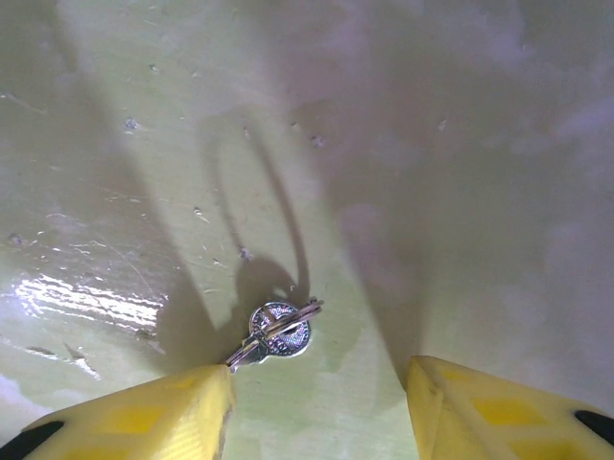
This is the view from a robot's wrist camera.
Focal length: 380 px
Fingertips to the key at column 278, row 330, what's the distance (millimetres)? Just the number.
15
